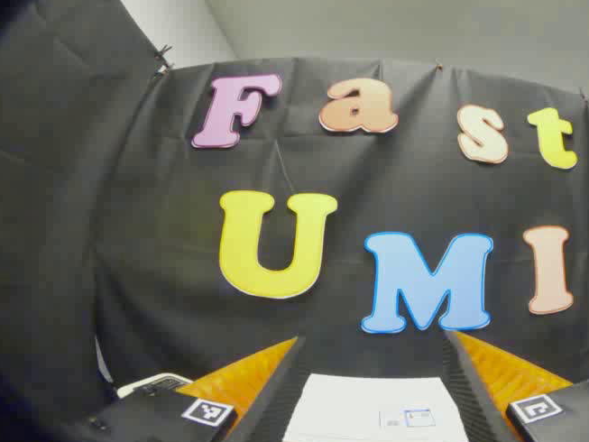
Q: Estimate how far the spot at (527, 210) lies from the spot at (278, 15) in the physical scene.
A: Roughly 2257mm.
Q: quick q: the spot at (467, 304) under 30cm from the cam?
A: No
